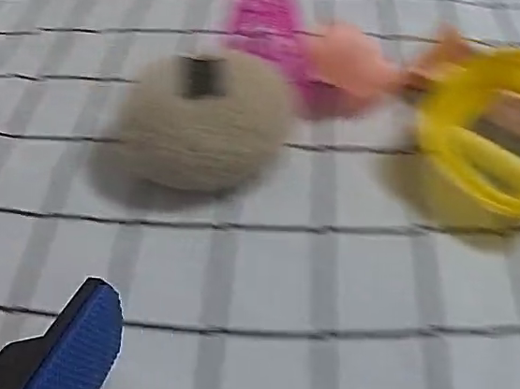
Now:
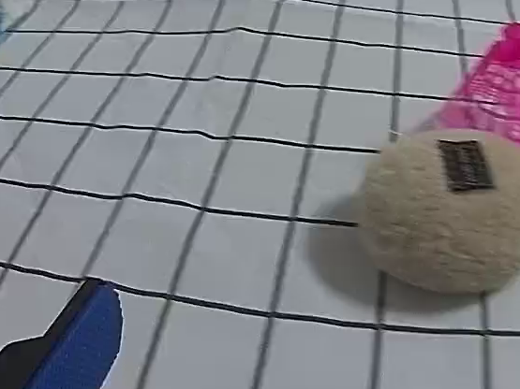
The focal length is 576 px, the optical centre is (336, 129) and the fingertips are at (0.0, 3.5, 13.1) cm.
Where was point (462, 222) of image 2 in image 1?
[192, 125]
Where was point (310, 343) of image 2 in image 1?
[73, 237]
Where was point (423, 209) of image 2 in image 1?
[158, 114]
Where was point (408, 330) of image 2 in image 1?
[155, 224]
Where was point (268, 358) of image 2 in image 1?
[40, 251]
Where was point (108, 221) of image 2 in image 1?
out of view
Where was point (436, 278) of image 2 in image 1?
[178, 177]
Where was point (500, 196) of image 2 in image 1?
[229, 102]
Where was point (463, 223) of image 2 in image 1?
[193, 125]
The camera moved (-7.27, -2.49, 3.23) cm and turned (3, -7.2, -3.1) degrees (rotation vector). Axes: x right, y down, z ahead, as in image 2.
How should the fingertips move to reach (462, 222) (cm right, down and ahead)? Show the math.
In image 1: (192, 125)
Lens distortion: small
Corrected for the turn = (192, 125) rotated by (-3, 7.2, 3.1) degrees = (266, 149)
Parallax in x = 266 - 462 = -196 px
Pixels from centre = 266 - 336 = -70 px
Depth = (focal length · move right - pixels from centre · move ahead) / parallax = (576 · (-7.27) - (-70) · 3.23) / (-196) = (-4187.52 - (-226.1)) / (-196) = -3961.42 / (-196) = 20.2 cm
Right of the camera ≈ 4.5 cm
Down from the camera ≈ 3.4 cm
Offset = (right, down, depth) - fingertips = (4.5, 3.4, 20.2) - (0.0, 3.5, 13.1) = (4.5, -0.1, 7.1) cm
Between the fingers? no
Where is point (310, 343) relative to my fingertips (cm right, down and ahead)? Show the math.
In image 1: (73, 237)
Lens distortion: too large to triangulate
Estimated depth ≈ 19.3 cm
Right of the camera ≈ -0.9 cm
Down from the camera ≈ 7.6 cm
Offset = (right, down, depth) - fingertips = (-0.9, 7.6, 19.3) - (0.0, 3.5, 13.1) = (-0.9, 4.1, 6.2) cm
Between the fingers? no
